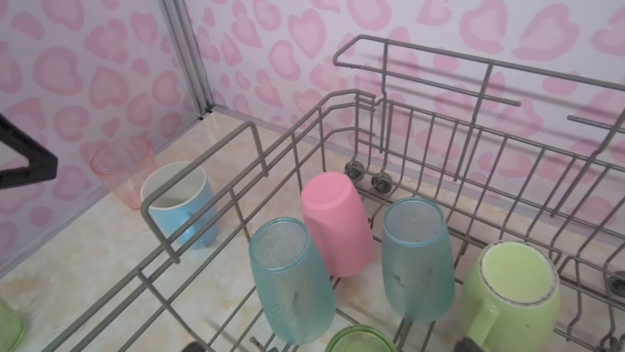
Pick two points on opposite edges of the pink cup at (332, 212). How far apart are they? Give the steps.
Real size ≈ 12.0 cm
Opposite edges: (316, 176), (360, 270)
Size in the image = √((360 - 316)² + (270 - 176)²) = 104 px
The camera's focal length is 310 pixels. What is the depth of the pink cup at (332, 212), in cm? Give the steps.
Depth = focal length · real size / size in the image = 310 · 12.0 / 104 = 35.8 cm
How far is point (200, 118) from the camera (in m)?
0.727
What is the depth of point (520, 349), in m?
0.273
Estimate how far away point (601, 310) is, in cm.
37.8
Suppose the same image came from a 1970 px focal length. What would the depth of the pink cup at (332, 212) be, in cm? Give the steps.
Depth = focal length · real size / size in the image = 1970 · 12.0 / 104 = 227.3 cm
